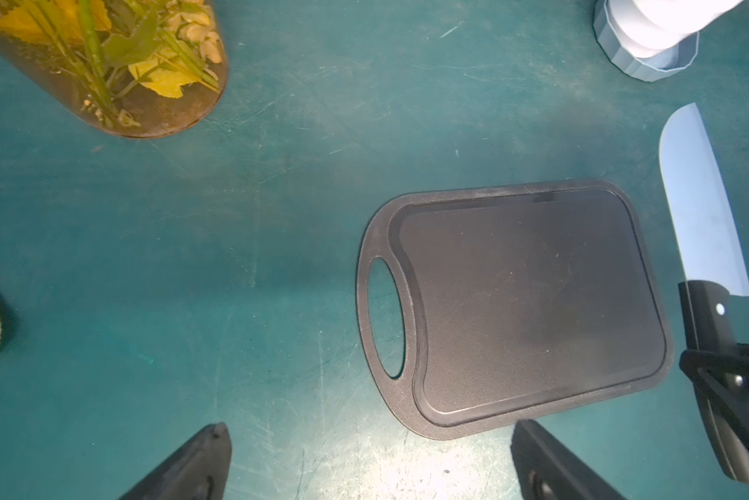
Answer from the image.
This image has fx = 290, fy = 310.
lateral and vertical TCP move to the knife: Right 24.1 centimeters, then up 1.9 centimeters
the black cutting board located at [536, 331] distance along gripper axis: 14.9 centimeters
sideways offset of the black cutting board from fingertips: Right 15.1 centimeters
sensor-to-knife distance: 21.7 centimeters
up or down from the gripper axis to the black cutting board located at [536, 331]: Down
